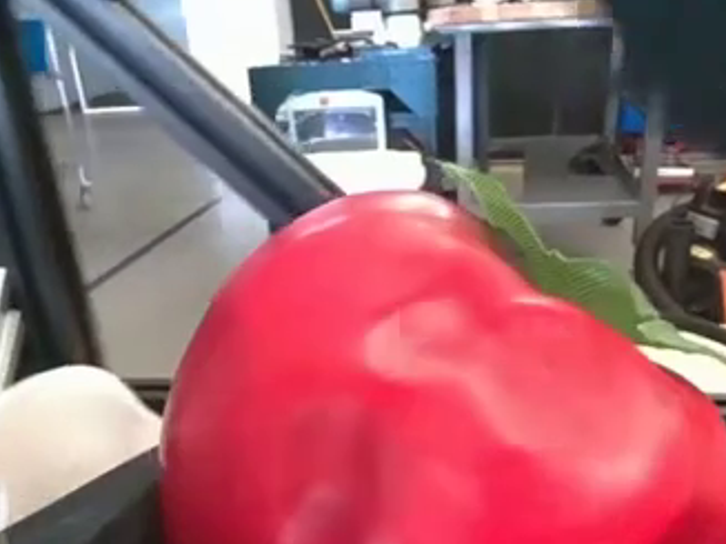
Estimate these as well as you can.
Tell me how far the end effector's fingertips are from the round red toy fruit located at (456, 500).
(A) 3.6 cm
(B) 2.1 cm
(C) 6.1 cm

A

